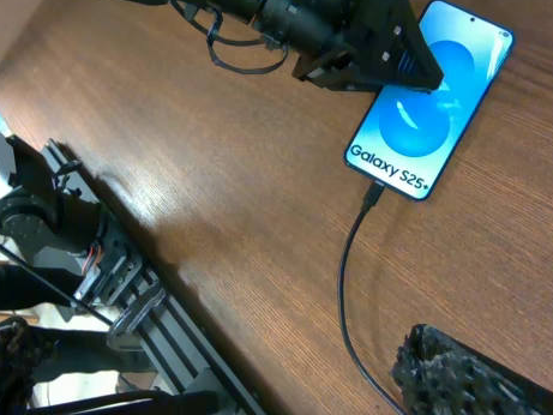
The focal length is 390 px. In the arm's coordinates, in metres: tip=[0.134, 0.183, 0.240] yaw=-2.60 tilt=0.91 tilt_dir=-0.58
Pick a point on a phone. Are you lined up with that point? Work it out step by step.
Phone: at (400, 150)
Where the gripper would land if lowered vertically: (383, 345)
Error right in the image: about 0.035 m
Error up in the image: about 0.149 m
Image right, in the arm's axes = (cos(yaw), sin(yaw)) = (cos(-2.60), sin(-2.60)) = (-0.857, -0.516)
Image up, in the arm's axes = (-sin(yaw), cos(yaw)) = (0.516, -0.857)
Move = error right * image right + error up * image up = 0.035 * (-0.857, -0.516) + 0.149 * (0.516, -0.857) = (0.047, -0.146) m
Target = tip + move = (0.134, 0.183) + (0.047, -0.146) = (0.181, 0.037) m
Length of the move = sqrt(0.047^2 + (-0.146)^2) = 0.153 m
Lined up (within 0.02 m)? 0.153 >= 0.02, so no
